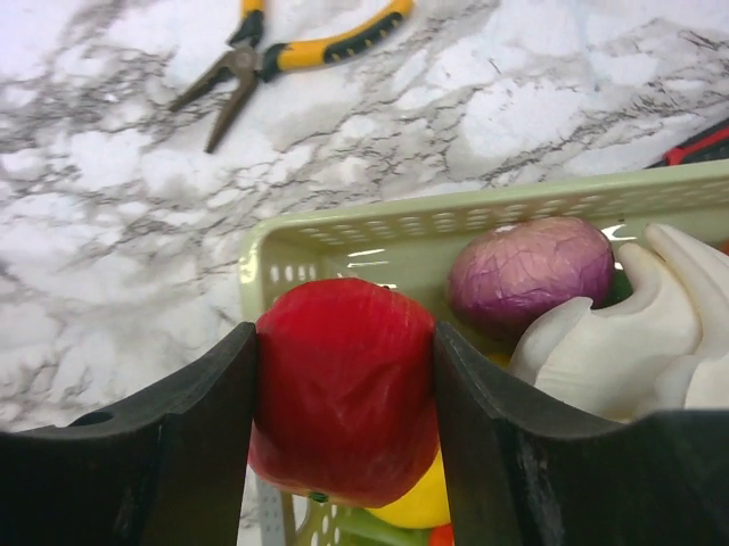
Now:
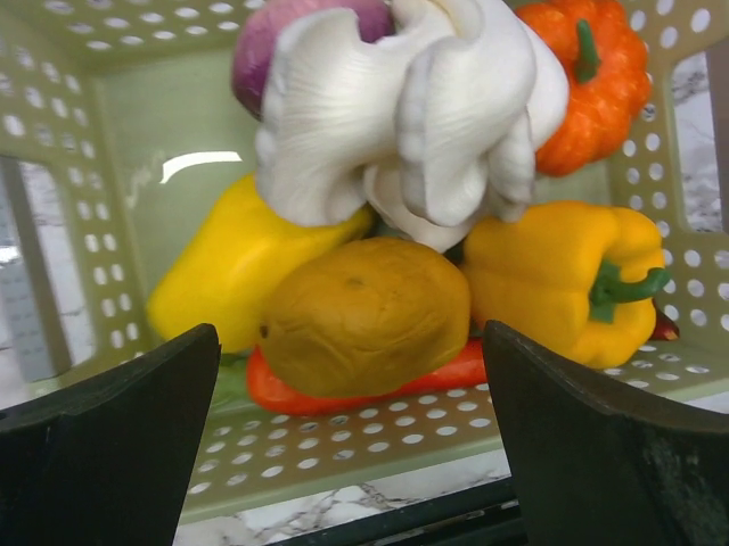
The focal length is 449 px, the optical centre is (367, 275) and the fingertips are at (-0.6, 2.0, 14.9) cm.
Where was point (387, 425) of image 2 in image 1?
out of view
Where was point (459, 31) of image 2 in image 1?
[702, 324]
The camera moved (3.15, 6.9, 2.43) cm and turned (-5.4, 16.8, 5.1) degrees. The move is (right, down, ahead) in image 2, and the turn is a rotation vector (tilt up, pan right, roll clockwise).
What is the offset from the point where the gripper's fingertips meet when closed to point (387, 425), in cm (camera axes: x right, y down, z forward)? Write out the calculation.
Match in image 1: out of view, so can't triangulate
Estimated depth: about 20.2 cm
Right of the camera = (x - centre x) * depth / focal length = (387 - 367) * 20.2 / 449 = 0.9 cm
Down from the camera = (y - centre y) * depth / focal length = (425 - 275) * 20.2 / 449 = 6.7 cm
From the fingertips = (right, down, depth) - fingertips = (0.9, 6.7, 20.2) - (-0.6, 2.0, 14.9) = (1.5, 4.7, 5.3) cm
Between the fingers? no
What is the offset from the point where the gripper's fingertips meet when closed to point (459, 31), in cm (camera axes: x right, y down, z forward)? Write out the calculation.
Match in image 1: (702, 324)
Lens distortion: small
Corrected for the turn = (702, 324) rotated by (5.4, -16.8, -5.1) degrees = (530, 257)
Disparity in y = 257 - 31 = 226 px
Pixels from centre = 257 - 275 = -18 px
Depth = (focal length * move down - pixels from centre * move ahead) / disparity = (449 * 6.9 - (-18) * 2.43) / 226 = (3098.1 - (-43.74)) / 226 = 3141.84 / 226 = 13.9 cm
Right of the camera: about 2.9 cm
Down from the camera: about -7.7 cm
From the fingertips = (right, down, depth) - fingertips = (2.9, -7.7, 13.9) - (-0.6, 2.0, 14.9) = (3.5, -9.7, -1.0) cm
Between the fingers? no
